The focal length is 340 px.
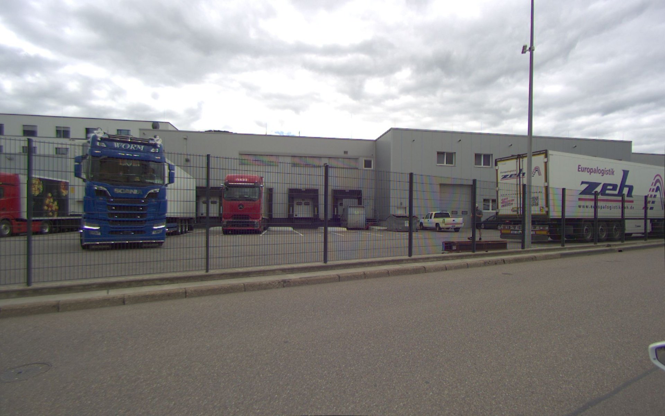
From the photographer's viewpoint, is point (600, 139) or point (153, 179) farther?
point (600, 139)

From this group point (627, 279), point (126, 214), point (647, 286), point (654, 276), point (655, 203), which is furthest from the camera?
point (655, 203)

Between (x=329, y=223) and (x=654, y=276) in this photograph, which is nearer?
(x=654, y=276)

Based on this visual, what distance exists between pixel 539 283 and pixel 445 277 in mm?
1823

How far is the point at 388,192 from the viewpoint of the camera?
34727mm

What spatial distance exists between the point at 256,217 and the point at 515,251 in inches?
613

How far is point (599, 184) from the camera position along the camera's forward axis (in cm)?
1694

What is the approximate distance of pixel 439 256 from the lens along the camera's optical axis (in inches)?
363

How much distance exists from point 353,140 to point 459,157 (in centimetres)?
1201

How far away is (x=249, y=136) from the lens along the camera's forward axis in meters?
38.3

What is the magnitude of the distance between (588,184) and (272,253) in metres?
15.8

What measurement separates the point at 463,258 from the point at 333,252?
3630 mm

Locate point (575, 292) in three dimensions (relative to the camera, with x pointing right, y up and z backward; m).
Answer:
(4.47, -1.46, -6.35)

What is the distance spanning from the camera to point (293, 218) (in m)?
39.1

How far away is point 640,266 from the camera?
30.2 ft

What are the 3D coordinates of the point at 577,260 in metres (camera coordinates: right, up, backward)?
(7.16, -1.43, -10.06)

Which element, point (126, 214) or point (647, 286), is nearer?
point (647, 286)

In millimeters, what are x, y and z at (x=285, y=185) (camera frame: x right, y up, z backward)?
(-5619, 2760, -38884)

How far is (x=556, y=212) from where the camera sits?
15.2 m

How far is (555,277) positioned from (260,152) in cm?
3441

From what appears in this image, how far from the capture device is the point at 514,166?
1616 cm

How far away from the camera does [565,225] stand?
15698 millimetres

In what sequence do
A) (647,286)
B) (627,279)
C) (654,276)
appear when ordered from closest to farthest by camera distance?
(647,286)
(627,279)
(654,276)
